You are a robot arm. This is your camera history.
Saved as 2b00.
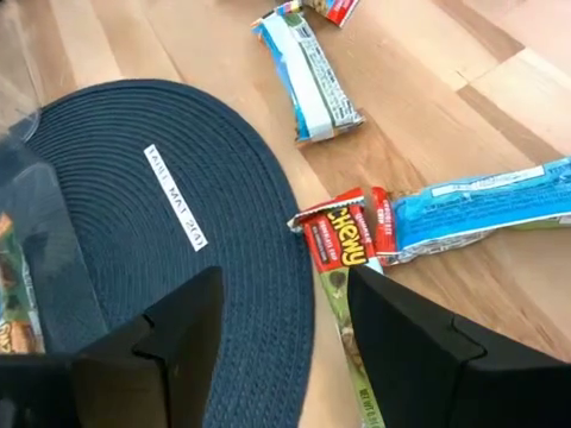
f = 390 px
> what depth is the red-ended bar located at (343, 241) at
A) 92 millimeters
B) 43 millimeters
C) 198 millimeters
C)
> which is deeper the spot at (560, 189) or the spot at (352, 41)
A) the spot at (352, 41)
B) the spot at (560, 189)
A)
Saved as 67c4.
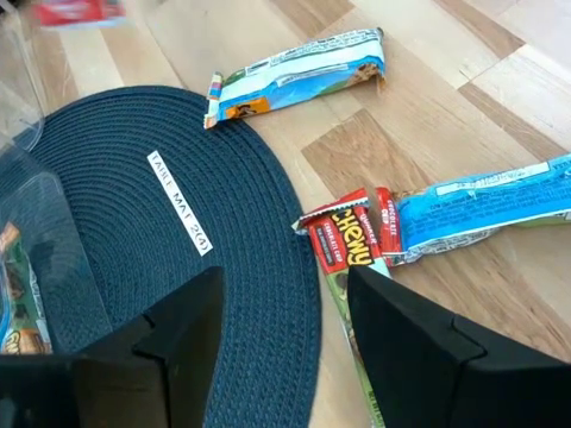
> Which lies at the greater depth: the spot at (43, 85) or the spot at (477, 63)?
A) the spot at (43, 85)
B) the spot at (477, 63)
A)
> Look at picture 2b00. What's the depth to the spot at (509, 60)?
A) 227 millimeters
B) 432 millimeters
A)
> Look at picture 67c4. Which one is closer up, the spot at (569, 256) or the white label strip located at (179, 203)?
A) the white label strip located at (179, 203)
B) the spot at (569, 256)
B)
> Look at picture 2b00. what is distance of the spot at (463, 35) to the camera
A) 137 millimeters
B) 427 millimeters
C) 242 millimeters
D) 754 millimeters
C)
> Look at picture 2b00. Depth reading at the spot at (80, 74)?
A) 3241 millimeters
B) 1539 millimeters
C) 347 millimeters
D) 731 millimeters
C)
